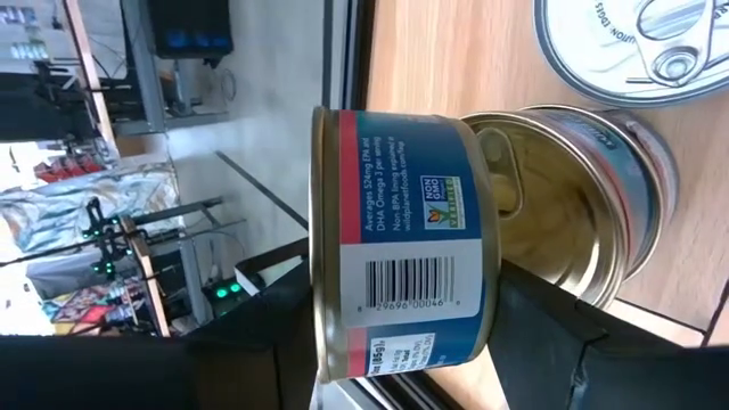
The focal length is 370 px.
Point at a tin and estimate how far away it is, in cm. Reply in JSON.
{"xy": [406, 257], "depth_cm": 8.1}
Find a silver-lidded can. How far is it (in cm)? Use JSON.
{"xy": [639, 50], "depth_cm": 13.2}
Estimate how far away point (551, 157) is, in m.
0.11
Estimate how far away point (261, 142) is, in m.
2.47
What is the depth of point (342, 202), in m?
0.08
